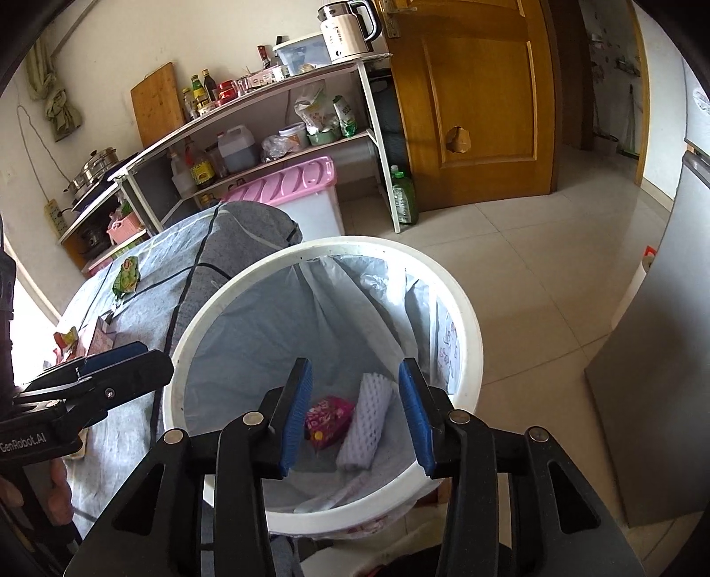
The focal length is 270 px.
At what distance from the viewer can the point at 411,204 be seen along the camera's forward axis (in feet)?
3.57

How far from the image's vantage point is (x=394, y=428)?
0.26 meters

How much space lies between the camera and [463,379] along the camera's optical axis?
134mm

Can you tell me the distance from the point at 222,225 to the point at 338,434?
1.137ft

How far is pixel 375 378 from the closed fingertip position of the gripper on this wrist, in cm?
17.4

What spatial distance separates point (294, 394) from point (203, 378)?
0.17 meters

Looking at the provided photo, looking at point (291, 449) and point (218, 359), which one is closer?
point (291, 449)

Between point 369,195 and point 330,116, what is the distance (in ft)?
1.66

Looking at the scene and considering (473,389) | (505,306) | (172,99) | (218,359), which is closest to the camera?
(473,389)

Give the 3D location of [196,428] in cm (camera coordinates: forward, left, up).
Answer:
(17.1, 12.3, -10.2)

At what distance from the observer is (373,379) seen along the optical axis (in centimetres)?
29.3

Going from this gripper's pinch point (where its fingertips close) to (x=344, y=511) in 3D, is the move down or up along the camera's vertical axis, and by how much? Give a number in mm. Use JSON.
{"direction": "down", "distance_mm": 64}

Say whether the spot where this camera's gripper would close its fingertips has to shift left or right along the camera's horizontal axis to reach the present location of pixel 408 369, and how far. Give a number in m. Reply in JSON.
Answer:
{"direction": "right", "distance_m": 0.022}

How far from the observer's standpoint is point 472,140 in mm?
953

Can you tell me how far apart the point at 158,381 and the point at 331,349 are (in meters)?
0.21

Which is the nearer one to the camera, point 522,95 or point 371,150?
point 522,95

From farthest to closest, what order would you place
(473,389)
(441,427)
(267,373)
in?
(267,373)
(473,389)
(441,427)

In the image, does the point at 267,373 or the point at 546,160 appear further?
the point at 546,160

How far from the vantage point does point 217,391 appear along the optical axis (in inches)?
8.72

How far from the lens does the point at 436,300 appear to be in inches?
7.96

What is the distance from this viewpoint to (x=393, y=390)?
0.954 feet

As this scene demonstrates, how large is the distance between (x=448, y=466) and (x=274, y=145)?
1.29 metres

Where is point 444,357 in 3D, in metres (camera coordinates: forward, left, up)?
(0.203, -0.072, -0.046)

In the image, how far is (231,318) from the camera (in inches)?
9.98

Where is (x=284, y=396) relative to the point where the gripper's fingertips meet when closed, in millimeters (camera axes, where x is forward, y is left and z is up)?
(-37, 26, 1)

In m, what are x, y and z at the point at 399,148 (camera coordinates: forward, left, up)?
(1.061, -0.202, 0.661)

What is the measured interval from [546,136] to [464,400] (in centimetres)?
141.0
